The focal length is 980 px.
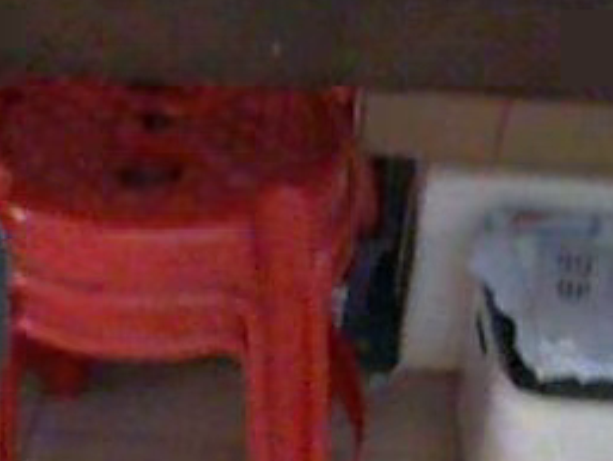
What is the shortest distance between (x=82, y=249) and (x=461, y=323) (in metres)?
0.592

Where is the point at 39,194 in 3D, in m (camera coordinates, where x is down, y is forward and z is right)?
(-0.025, 0.682, -0.192)

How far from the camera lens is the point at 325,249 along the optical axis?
72.9 cm

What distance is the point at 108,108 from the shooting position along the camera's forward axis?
773 millimetres

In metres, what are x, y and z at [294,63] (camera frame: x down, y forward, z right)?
(-0.078, 0.451, -0.007)

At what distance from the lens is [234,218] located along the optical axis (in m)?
0.682

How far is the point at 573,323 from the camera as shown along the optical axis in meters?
0.903

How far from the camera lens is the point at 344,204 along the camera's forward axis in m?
0.753

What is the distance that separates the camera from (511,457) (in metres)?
0.980

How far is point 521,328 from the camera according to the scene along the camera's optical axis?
897mm

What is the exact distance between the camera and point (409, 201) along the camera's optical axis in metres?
1.096

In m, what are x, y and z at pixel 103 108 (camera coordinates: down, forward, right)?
(-0.098, 0.773, -0.165)

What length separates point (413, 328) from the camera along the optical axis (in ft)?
3.812
